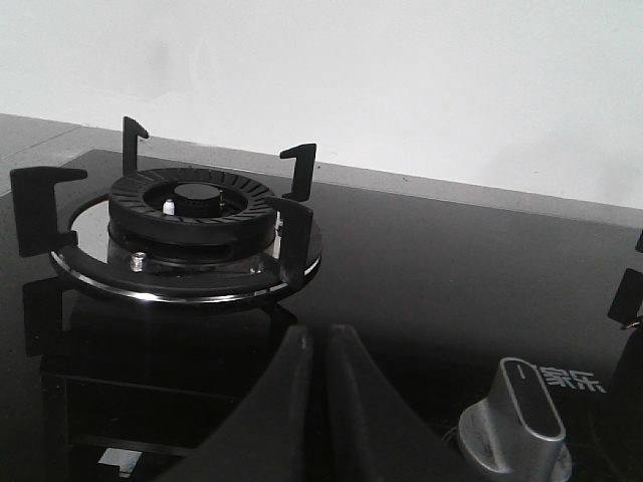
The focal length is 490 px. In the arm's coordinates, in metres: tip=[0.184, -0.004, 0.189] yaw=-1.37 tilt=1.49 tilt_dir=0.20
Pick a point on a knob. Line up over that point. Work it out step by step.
Knob: pixel (522, 402)
Where the gripper would land: below the image
Gap right in the image ≈ 0.080 m
Gap up in the image ≈ 0.044 m
Image right, in the arm's axes = (cos(yaw), sin(yaw)) = (cos(-1.37), sin(-1.37)) = (0.199, -0.980)
Image up, in the arm's axes = (-sin(yaw), cos(yaw)) = (0.980, 0.199)
Move = gap right · image right + gap up · image up = 0.080 · (0.199, -0.980) + 0.044 · (0.980, 0.199) = (0.059, -0.070) m
Goal = tip + move = (0.184, -0.004) + (0.059, -0.070) = (0.243, -0.074) m
Distance to move = √(0.059² + (-0.070)²) = 0.092 m
Lined up before the move (within 0.02 m)? 0.092 ≥ 0.02, so no
